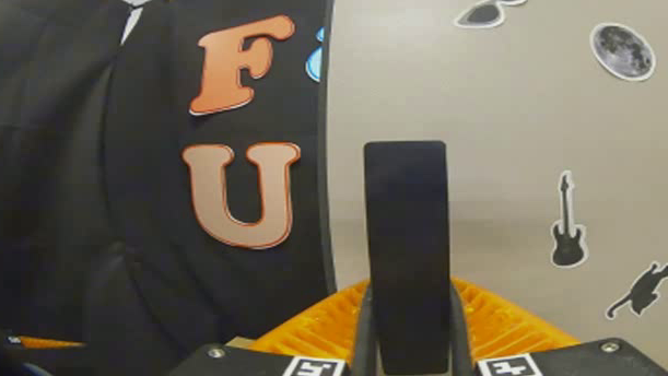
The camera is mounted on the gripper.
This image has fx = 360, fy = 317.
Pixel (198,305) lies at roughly 1010mm from the camera.
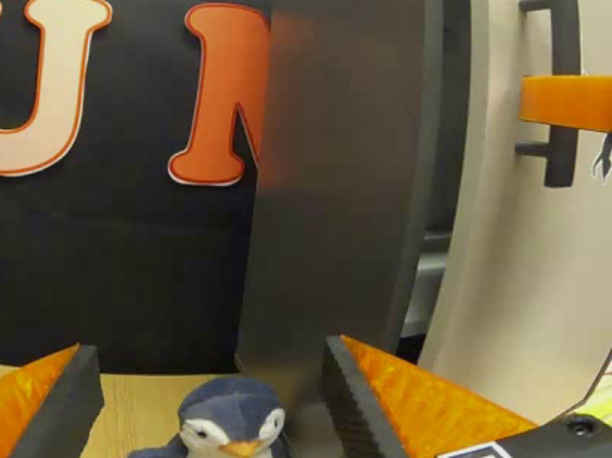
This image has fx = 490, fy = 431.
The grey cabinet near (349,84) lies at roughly 386mm from the camera.
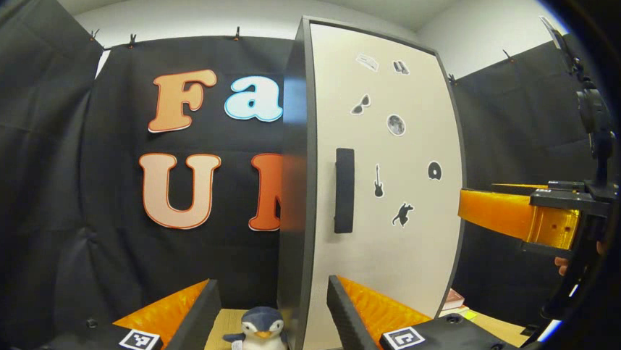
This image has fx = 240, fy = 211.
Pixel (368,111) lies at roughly 427mm from the camera.
